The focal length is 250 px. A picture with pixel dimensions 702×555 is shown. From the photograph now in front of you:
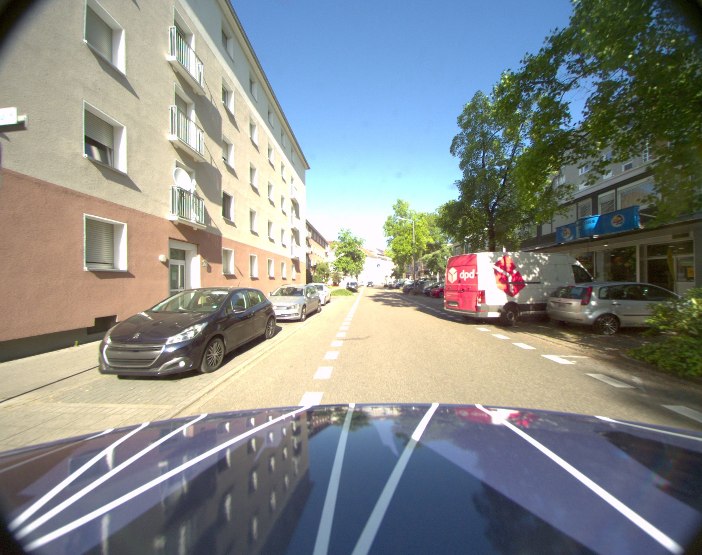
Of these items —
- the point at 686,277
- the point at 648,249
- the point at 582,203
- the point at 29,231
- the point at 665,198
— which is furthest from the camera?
the point at 582,203

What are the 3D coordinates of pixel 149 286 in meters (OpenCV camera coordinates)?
(-6.55, 0.18, 7.94)

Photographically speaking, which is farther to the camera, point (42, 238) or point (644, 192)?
point (644, 192)

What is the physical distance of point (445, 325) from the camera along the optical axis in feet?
30.8

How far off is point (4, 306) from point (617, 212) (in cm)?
2392

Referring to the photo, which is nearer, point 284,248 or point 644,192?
point 644,192

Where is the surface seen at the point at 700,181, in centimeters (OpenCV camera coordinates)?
(791, -224, 560)

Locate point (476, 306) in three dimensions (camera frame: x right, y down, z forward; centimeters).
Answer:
(411, 85, 815)

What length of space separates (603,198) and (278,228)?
2148 cm

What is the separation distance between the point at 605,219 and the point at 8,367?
21.4 m

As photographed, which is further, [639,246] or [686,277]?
[639,246]

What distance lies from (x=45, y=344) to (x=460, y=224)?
1908 centimetres

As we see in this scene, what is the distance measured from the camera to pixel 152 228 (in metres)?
8.08

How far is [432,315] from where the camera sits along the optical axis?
474 inches

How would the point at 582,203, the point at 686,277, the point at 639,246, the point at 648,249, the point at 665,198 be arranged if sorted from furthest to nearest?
the point at 582,203
the point at 648,249
the point at 639,246
the point at 686,277
the point at 665,198

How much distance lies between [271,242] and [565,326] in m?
16.9

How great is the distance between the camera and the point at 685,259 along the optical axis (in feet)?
36.6

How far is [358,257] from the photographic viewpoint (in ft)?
99.5

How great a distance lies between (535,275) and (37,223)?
13574 mm

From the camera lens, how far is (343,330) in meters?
8.55

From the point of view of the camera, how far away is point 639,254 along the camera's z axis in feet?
42.2

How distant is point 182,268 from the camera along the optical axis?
9974 millimetres

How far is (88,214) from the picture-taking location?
6.20 metres
